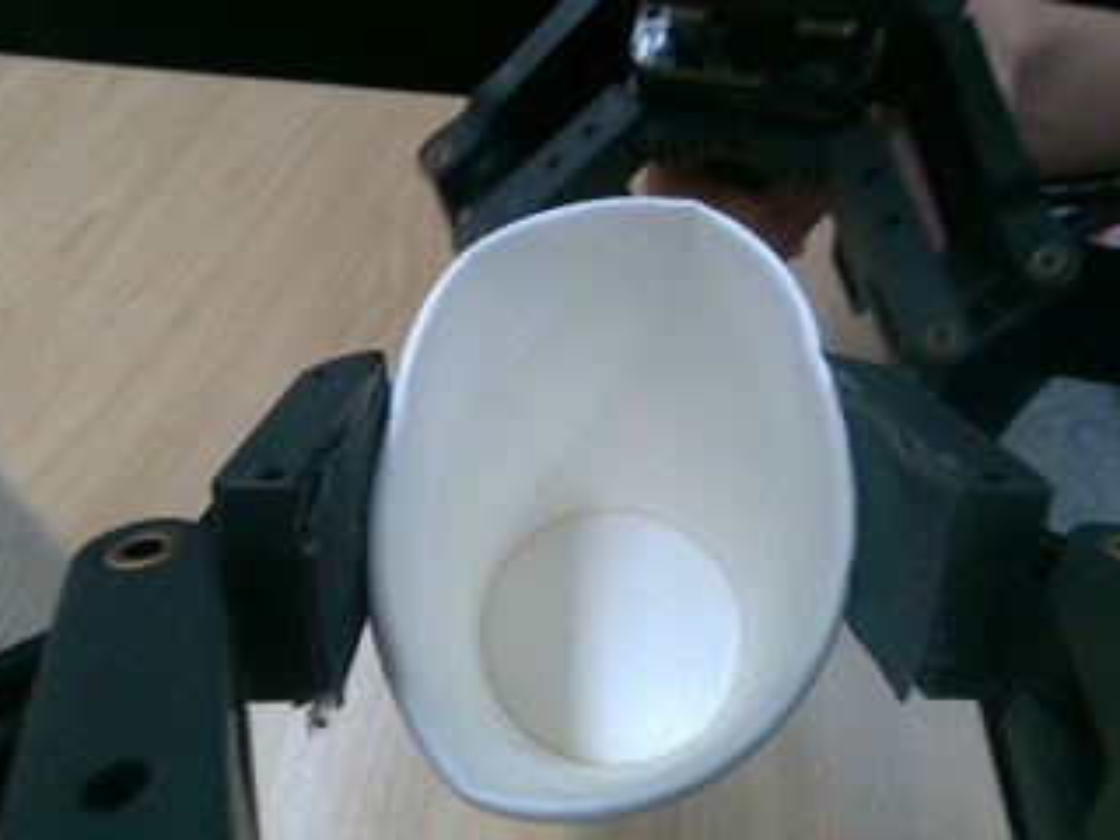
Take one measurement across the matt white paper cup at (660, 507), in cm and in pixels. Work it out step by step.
Actual size ≈ 6.0 cm
Endpoints: (372, 507), (855, 507)
Size in pixels = 855 − 372 = 483 px
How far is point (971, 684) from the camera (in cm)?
8.2
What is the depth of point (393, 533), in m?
0.097
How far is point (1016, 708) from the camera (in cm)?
7.6
